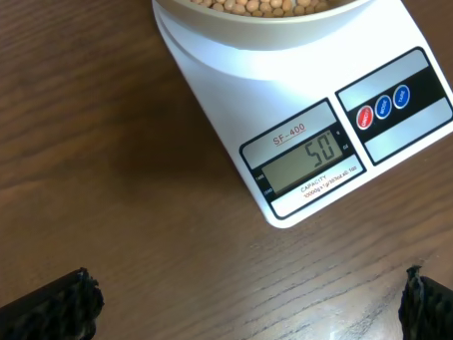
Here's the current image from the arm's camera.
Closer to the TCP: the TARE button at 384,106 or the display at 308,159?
the display
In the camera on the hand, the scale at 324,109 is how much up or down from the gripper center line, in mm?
21 mm up
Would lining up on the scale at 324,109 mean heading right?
yes
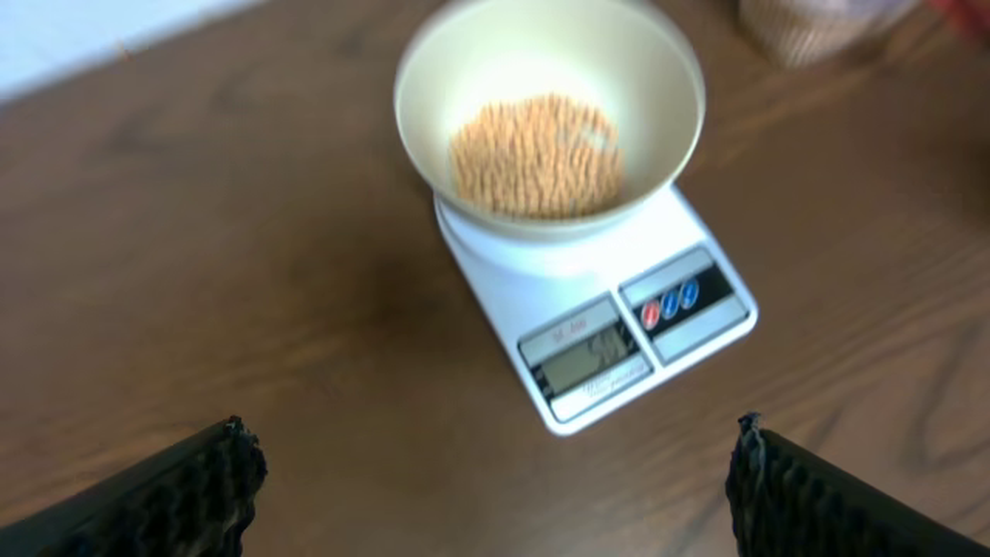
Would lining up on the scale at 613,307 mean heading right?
yes
